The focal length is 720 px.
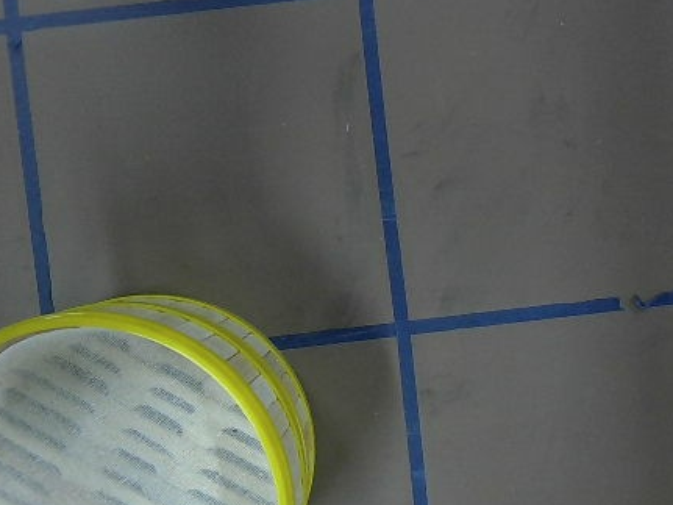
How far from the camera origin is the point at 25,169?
0.523 meters

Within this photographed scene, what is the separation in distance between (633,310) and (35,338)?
1.264 feet

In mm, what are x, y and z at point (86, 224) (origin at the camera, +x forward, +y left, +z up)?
(520, 173, 19)

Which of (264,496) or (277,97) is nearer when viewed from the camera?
(264,496)

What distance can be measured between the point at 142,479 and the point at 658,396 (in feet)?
1.140

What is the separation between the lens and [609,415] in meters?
0.495

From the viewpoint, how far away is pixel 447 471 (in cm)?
50.5

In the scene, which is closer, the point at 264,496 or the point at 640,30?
the point at 264,496

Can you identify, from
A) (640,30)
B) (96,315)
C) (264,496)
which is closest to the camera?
(96,315)

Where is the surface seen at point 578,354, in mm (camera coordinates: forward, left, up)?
(496, -171, -72)

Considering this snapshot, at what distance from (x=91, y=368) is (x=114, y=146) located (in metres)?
0.165

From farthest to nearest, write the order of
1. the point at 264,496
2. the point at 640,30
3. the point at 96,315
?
the point at 640,30, the point at 264,496, the point at 96,315

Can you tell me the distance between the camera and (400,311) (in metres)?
0.505

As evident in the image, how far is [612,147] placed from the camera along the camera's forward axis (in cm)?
49.2

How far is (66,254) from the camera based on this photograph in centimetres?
52.2

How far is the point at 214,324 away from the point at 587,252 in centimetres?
25.8

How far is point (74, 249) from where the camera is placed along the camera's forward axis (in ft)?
1.709

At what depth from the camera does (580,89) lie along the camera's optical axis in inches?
19.41

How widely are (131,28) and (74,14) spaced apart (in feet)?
0.134

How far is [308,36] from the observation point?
507mm

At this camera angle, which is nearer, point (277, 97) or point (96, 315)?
point (96, 315)

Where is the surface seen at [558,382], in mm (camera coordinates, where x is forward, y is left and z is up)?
(498, -157, -92)

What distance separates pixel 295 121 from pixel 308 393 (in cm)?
19.0
